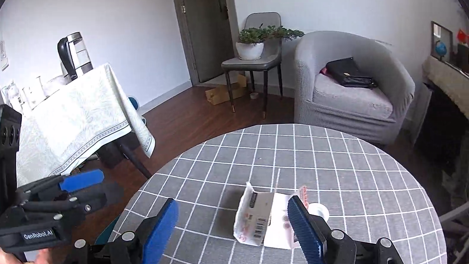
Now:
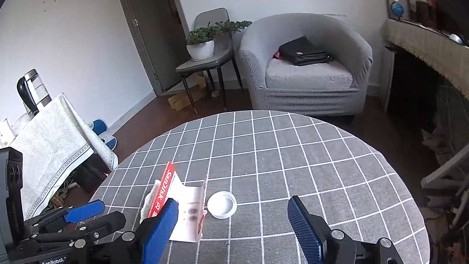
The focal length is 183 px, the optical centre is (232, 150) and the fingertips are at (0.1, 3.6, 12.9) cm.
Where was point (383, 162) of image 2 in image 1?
[426, 197]
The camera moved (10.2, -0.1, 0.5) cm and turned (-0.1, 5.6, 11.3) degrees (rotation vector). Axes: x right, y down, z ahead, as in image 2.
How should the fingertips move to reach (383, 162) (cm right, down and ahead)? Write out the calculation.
In image 1: (426, 197)
Lens distortion: too large to triangulate
Estimated depth ≈ 17.4 cm
Right of the camera ≈ 19.4 cm
Down from the camera ≈ 1.6 cm
Offset = (right, down, depth) - fingertips = (19.4, 1.6, 17.4) - (0.1, 3.6, 12.9) = (19.3, -2.0, 4.5) cm
Between the fingers? no
